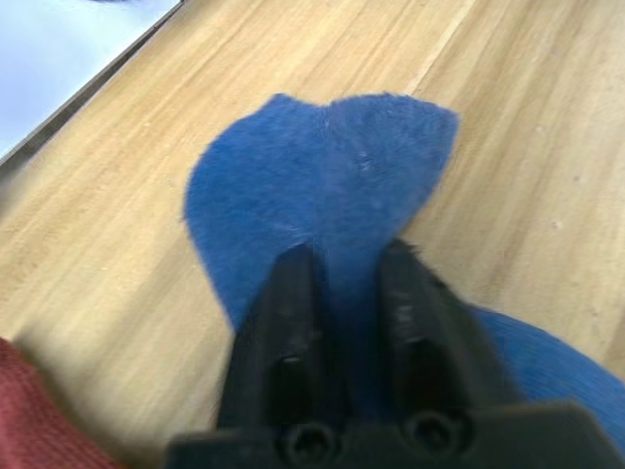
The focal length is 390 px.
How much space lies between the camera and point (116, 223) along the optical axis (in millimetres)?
140

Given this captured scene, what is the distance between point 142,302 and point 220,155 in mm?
54

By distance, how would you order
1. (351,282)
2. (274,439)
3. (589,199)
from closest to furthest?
1. (274,439)
2. (351,282)
3. (589,199)

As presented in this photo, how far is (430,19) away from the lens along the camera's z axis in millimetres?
165

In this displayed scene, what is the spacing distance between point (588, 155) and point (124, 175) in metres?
0.165

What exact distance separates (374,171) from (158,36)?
0.140 meters

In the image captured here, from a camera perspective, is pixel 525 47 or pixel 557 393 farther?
pixel 525 47

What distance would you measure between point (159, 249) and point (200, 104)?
2.57 inches

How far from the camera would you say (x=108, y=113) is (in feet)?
0.532

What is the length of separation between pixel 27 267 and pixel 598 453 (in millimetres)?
162

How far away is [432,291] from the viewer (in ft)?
0.242

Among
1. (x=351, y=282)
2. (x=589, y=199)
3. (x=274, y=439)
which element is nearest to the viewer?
(x=274, y=439)

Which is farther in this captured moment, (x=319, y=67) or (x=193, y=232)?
(x=319, y=67)

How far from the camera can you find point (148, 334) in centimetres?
12.1

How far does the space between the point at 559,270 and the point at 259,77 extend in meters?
0.133

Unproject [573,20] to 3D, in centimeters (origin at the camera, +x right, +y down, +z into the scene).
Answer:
(10.5, -8.6, 15.5)

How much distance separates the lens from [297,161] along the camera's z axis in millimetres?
110

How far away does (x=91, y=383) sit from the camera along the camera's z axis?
117mm

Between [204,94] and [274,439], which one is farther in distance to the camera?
[204,94]

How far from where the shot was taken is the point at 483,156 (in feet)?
0.430

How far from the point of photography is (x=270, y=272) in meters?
0.091

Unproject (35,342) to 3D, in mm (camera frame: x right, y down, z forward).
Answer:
(-89, 35, 125)

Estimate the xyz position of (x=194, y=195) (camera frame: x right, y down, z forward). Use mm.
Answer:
(-34, -11, 111)
